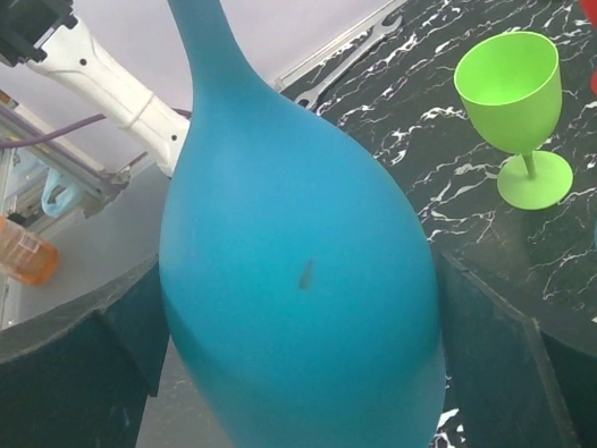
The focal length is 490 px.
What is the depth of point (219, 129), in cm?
10.1
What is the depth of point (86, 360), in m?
0.09
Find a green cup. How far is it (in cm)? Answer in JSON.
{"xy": [509, 69], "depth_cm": 44.2}
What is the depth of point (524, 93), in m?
0.45
